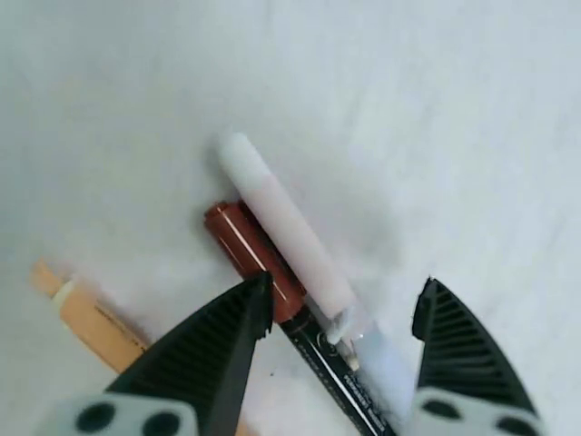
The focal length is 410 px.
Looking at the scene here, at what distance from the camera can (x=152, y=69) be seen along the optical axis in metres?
0.129

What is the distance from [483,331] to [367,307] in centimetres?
5.4

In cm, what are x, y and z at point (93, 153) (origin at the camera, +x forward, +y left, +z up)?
(13.2, 6.6, 2.1)

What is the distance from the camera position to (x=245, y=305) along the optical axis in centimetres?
11.1

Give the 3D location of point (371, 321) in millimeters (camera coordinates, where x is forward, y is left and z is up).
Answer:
(146, -26, -37)

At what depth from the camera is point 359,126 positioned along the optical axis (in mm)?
137

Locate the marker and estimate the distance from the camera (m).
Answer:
[263,264], 0.135 m

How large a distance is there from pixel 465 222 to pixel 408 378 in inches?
2.35

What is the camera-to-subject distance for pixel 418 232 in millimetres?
145

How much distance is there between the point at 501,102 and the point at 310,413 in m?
0.130

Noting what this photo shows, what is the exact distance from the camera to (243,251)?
134 mm

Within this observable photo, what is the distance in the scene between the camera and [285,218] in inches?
5.22

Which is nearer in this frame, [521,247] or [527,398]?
[527,398]

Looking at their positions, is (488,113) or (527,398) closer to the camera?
(527,398)

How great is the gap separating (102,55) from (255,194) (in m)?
0.064

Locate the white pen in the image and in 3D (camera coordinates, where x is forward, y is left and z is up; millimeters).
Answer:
[286,227], at (132, 4, -3)

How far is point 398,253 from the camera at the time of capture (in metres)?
0.146

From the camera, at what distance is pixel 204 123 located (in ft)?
0.436
